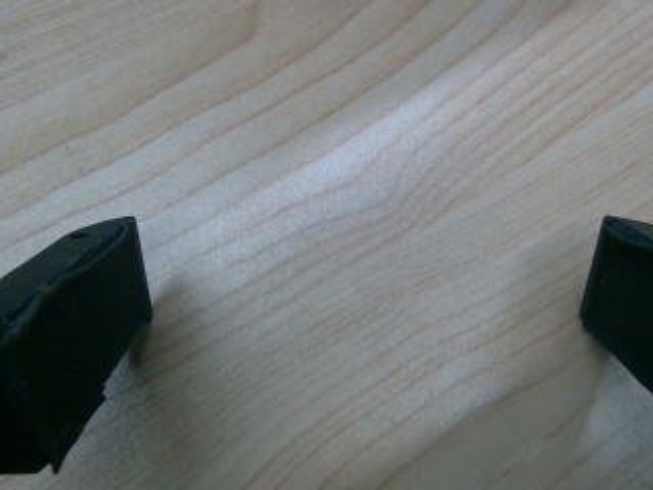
Tell which is farther away: pixel <535, 344> or pixel <264, 68>. Answer in a sentence. Answer: That's pixel <264, 68>.
which is nearer, pixel <119, 229> or pixel <335, 301>
Tell me briefly. Answer: pixel <119, 229>
Camera distance of pixel <225, 376>? Tell me briefly. Answer: About 90 millimeters from the camera.
From the camera, how far is pixel <272, 456>? Tell me briefly. Answer: Maybe 85 millimeters.
